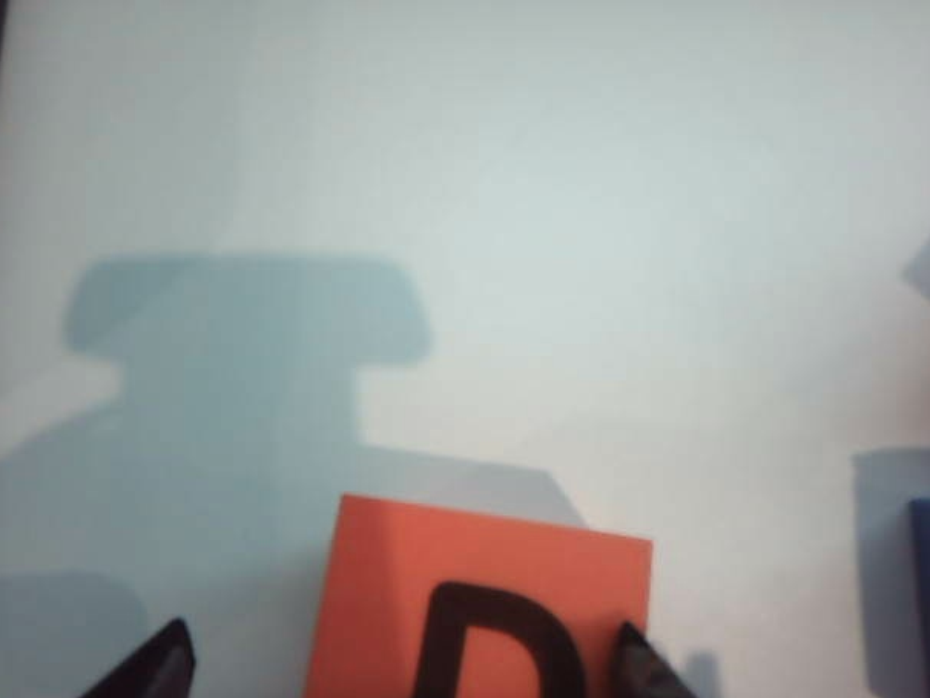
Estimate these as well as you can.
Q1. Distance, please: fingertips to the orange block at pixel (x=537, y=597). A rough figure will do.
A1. 2 cm.

